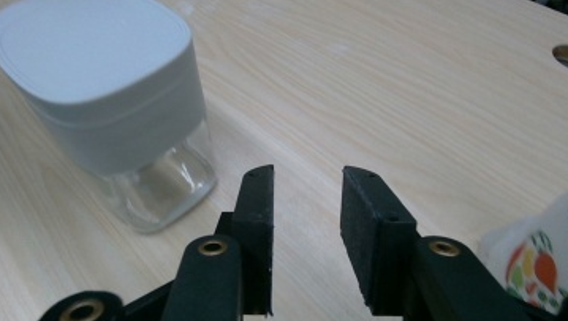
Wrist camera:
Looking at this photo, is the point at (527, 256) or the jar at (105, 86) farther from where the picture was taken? the point at (527, 256)
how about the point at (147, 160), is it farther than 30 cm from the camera no
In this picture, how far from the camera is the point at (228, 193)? 24 cm
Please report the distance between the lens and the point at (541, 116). 31 cm
